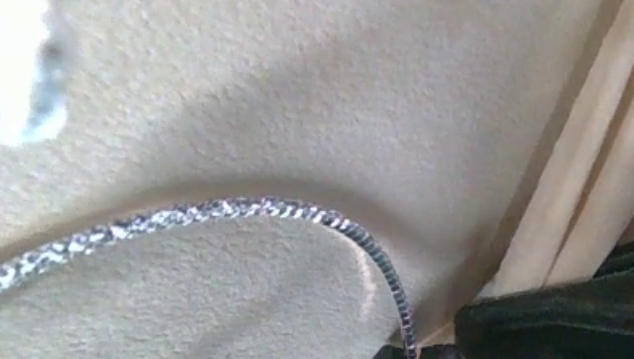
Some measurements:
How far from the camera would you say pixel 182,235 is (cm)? It's about 10.2 cm away.
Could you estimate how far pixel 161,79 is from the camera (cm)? 9.1 cm or so.
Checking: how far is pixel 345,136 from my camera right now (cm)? Somewhere near 10.7 cm.
